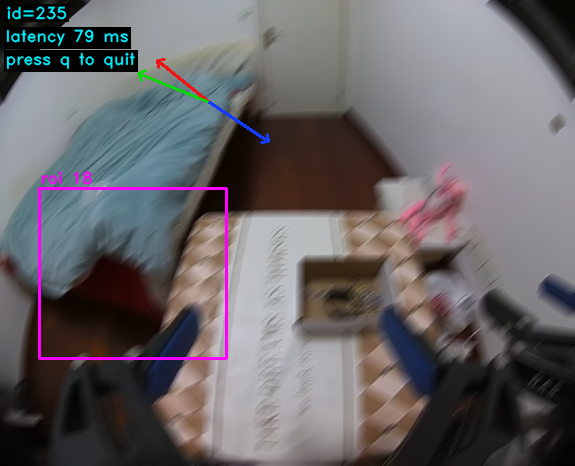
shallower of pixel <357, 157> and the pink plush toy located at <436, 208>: pink plush toy located at <436, 208>
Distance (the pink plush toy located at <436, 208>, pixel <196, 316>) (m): 1.035
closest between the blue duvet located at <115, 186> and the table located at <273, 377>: table
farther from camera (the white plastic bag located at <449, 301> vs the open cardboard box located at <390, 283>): white plastic bag
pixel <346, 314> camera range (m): 0.382
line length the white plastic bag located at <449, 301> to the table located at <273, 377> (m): 0.706
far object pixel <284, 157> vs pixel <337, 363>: pixel <284, 157>
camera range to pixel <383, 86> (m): 1.223
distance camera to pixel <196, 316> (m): 0.104
